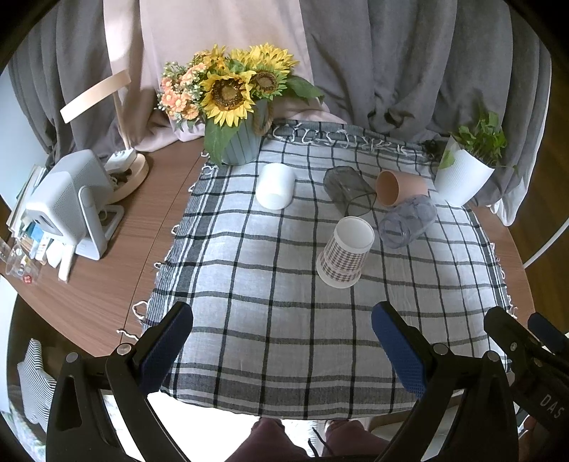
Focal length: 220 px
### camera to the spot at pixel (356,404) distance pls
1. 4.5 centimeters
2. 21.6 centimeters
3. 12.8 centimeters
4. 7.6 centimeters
2.

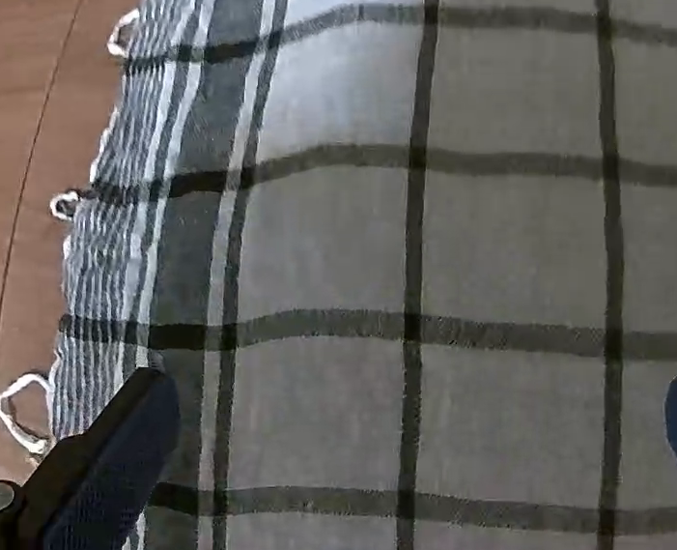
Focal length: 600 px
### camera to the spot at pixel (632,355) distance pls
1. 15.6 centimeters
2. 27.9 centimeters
1.

